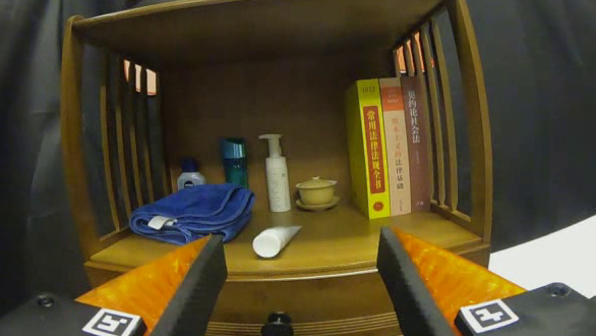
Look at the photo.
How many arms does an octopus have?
An octopus has eight arms.
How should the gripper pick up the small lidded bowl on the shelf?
Grip it gently around the body and keep it level so the lid doesn't slide off.
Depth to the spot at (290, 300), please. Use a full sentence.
In this image, the depth of the spot at (290, 300) is roughly 41.8 centimetres.
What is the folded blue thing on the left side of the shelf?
It looks like a folded cloth or towel.
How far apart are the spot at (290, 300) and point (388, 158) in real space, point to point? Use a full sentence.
A straight line from the spot at (290, 300) to point (388, 158) would be 34.6 centimetres long.
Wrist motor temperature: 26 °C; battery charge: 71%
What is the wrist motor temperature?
It is 26 °C.
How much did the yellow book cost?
I can't tell from the photo.
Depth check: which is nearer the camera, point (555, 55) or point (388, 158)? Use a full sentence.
Between point (555, 55) and point (388, 158), the one that comes first in depth is point (388, 158).
